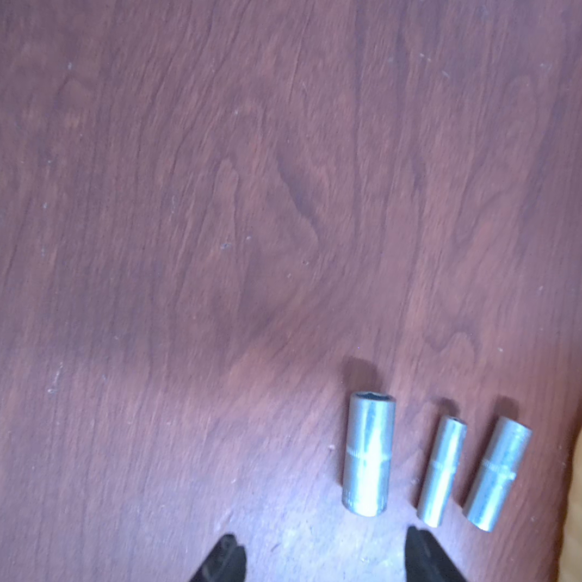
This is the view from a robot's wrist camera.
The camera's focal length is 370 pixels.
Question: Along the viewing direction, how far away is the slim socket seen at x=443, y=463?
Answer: That's 16.6 cm.

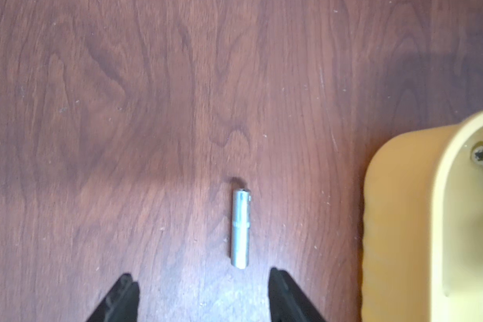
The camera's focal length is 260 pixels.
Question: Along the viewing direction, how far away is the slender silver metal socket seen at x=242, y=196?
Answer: That's 17.2 cm.

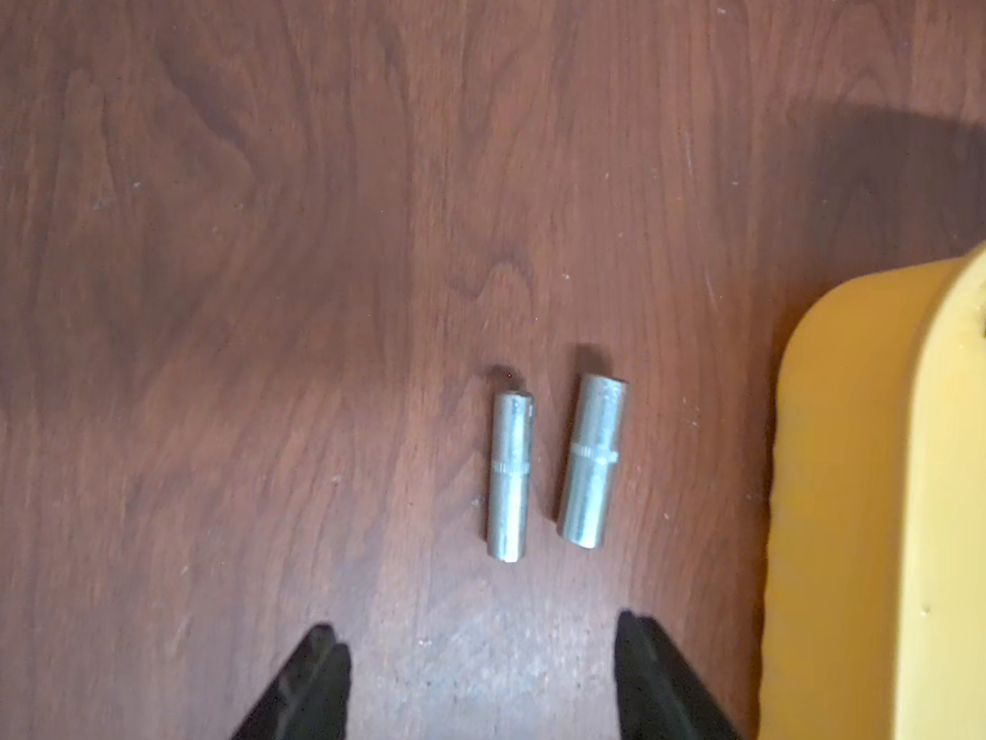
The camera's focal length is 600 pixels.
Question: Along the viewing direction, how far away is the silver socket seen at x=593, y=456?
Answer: That's 18.1 cm.

